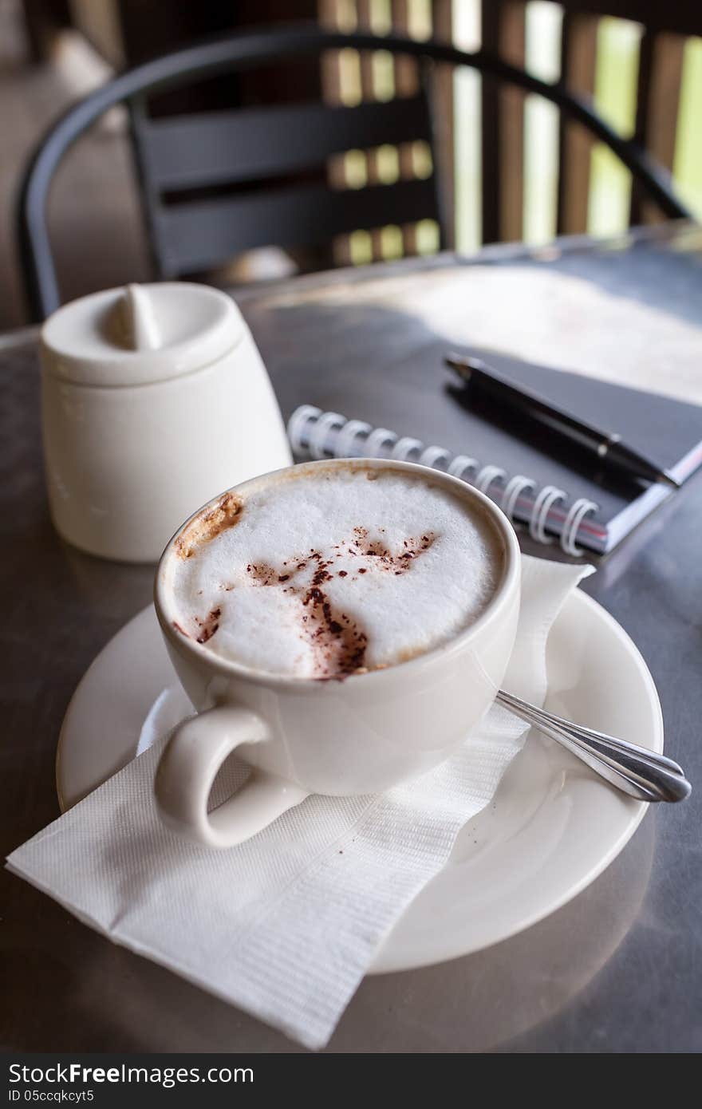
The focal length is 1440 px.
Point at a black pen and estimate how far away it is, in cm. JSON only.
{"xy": [558, 420], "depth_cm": 52.4}
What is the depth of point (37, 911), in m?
0.376
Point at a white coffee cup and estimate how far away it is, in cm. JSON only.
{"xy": [327, 712], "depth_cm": 34.2}
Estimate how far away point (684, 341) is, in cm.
60.4
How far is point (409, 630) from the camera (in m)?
0.353
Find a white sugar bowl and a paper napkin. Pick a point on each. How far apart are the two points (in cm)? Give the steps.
White sugar bowl: pixel (150, 412), depth ≈ 45.0 cm
Paper napkin: pixel (287, 872), depth ≈ 35.3 cm
Gap in the image plane ≈ 13.1 cm
Depth gap = 45.0 - 35.3 = 9.7 cm
Total distance = √(gap in the image plane² + depth gap²) = √(13.1² + 9.7²) = 16.3 cm
